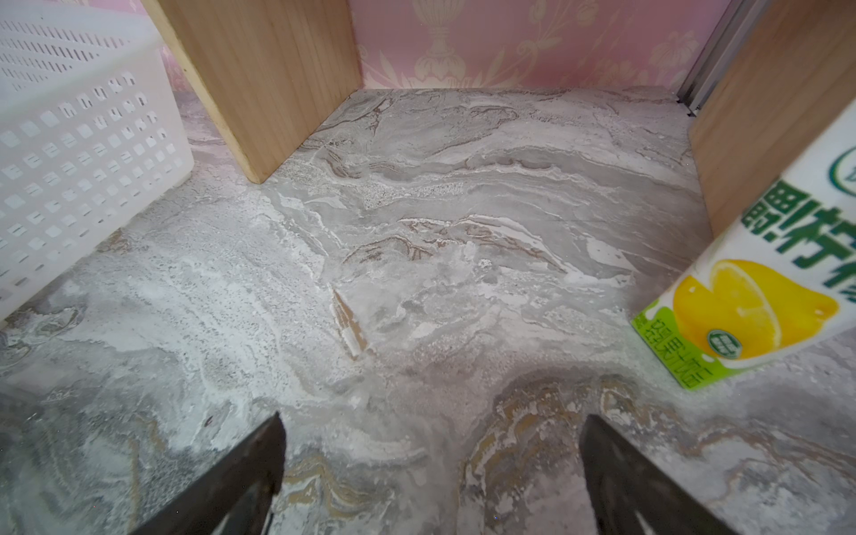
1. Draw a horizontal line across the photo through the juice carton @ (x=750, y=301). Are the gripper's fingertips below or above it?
below
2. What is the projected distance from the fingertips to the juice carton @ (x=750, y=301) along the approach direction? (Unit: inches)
1.6 inches
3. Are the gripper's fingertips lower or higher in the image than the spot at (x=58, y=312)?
lower
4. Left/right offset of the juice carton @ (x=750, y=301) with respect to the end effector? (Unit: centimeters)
12.9 centimeters to the right
